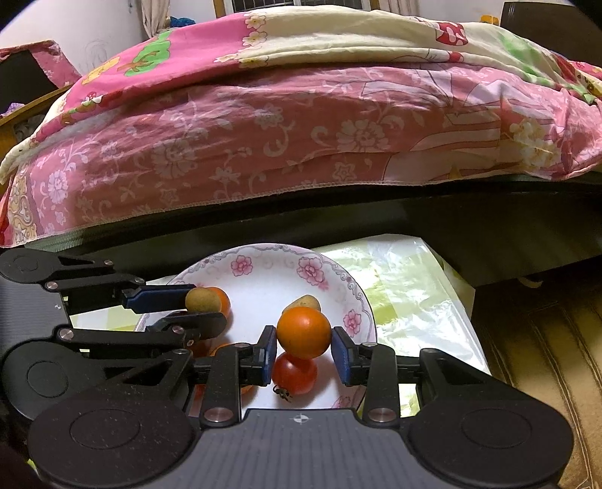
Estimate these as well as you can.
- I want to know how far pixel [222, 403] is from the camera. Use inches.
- 2.4 inches
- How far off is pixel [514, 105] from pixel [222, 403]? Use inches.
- 12.6 inches
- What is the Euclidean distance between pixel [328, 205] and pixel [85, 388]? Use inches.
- 8.8 inches
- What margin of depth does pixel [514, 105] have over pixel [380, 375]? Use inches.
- 4.2 inches
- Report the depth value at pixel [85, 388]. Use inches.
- 2.8 inches
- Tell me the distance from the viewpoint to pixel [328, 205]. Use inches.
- 9.6 inches
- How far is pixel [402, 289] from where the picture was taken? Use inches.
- 8.4 inches
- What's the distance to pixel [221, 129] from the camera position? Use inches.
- 8.0 inches
